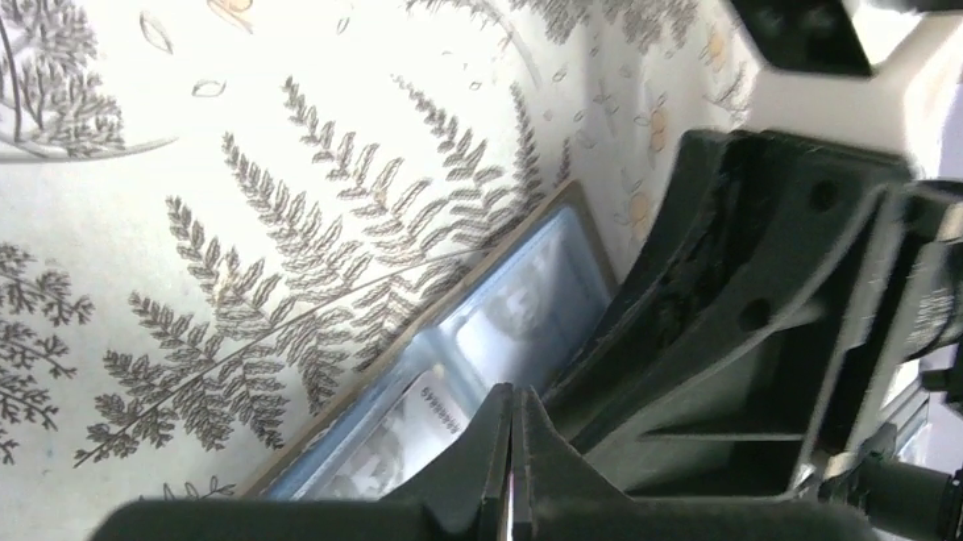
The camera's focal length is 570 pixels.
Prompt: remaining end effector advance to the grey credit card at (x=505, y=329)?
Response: 2.6 cm

